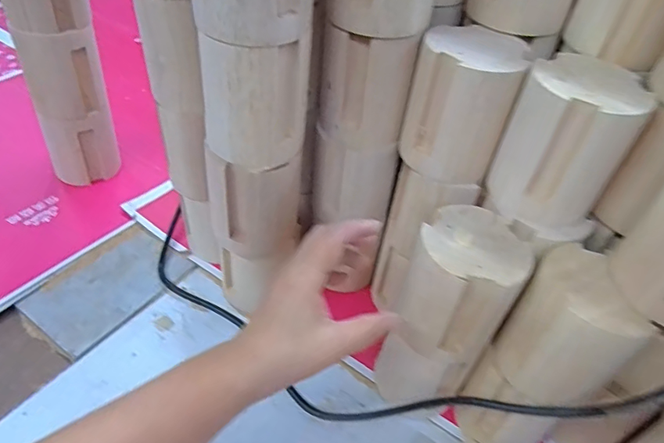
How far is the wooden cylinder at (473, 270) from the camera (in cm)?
36.7
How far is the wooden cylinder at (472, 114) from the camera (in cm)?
37.8
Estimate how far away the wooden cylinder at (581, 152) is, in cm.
35.2
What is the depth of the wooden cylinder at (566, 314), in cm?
35.1
